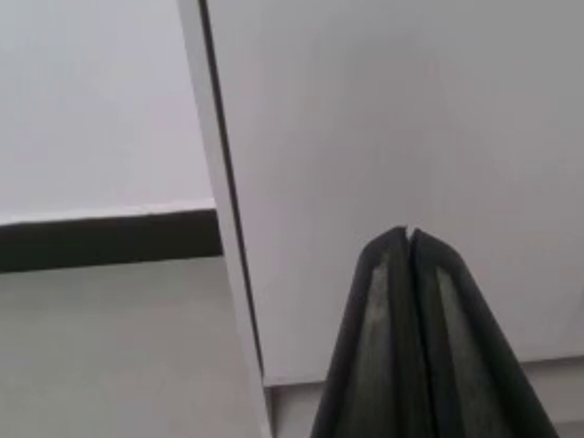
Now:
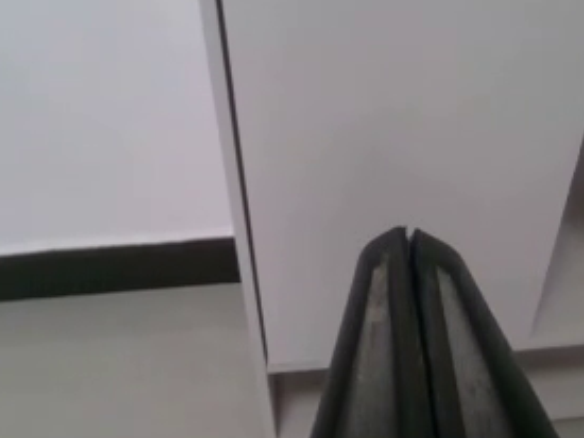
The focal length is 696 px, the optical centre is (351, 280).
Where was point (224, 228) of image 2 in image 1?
[210, 200]
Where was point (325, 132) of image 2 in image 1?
[333, 141]
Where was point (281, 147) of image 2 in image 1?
[278, 158]
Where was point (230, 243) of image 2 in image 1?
[215, 220]
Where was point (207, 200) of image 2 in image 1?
[190, 169]
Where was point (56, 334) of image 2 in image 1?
[29, 316]
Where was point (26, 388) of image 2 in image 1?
out of view
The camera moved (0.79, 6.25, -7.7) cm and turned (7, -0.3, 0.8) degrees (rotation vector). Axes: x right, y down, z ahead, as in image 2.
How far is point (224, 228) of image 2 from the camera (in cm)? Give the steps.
Match in image 1: (210, 200)
Lens distortion: small
Corrected for the turn = (210, 200) rotated by (-7, 0.3, -0.8) degrees = (214, 287)
Disparity in y = 287 - 228 = 59 px
Pixels from centre = 287 - 280 = 7 px
Depth = (focal length * move down - pixels from centre * move ahead) / disparity = (696 * 6.25 - 7 * (-7.7)) / 59 = (4350 - (-53.9)) / 59 = 4403.9 / 59 = 74.6 cm
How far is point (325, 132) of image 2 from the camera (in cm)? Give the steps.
Match in image 1: (333, 141)
Lens distortion: small
Corrected for the turn = (333, 141) rotated by (-7, 0.3, -0.8) degrees = (336, 228)
Disparity in y = 228 - 132 = 96 px
Pixels from centre = 228 - 280 = -52 px
Depth = (focal length * move down - pixels from centre * move ahead) / disparity = (696 * 6.25 - (-52) * (-7.7)) / 96 = (4350 - 400.4) / 96 = 3949.6 / 96 = 41.1 cm
